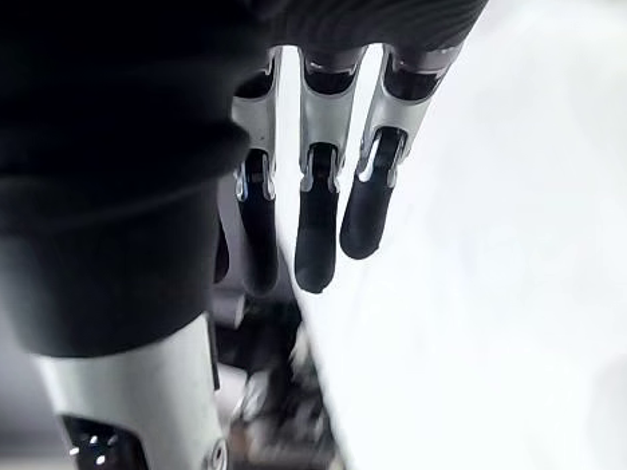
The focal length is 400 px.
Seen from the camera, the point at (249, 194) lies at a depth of 13.6 cm.
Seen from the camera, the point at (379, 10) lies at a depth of 8.2 cm.
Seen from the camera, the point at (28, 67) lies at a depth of 4.1 cm.
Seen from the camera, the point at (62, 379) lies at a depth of 5.9 cm.
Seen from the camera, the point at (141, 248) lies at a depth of 5.4 cm.
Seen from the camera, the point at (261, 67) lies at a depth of 6.9 cm.
